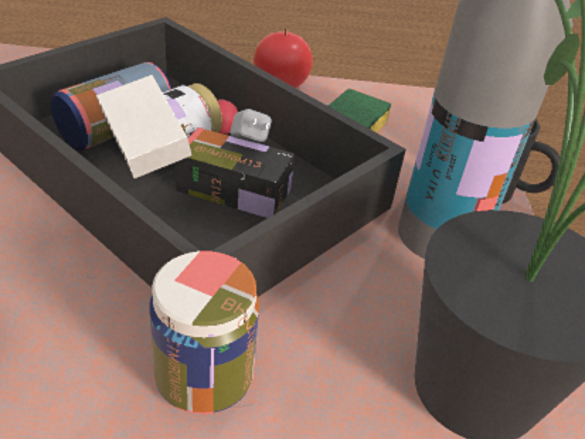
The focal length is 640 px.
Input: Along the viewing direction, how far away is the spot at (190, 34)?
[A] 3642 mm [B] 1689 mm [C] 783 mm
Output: C
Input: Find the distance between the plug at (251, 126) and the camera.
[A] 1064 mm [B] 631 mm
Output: B
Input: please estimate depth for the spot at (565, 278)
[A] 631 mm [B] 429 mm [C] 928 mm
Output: B
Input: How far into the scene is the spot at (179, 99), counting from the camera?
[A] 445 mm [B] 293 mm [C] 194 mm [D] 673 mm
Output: D
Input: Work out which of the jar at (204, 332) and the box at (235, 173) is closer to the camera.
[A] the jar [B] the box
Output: A
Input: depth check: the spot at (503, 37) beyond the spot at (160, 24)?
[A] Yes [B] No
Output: B
